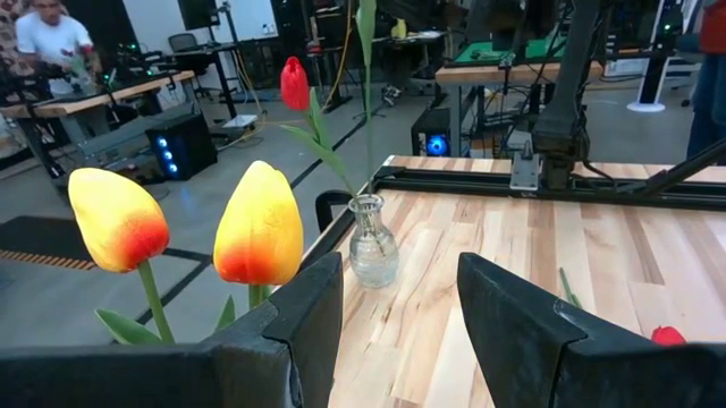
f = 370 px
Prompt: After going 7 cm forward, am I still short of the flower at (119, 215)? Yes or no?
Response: no

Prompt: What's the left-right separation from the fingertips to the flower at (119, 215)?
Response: left: 108 mm

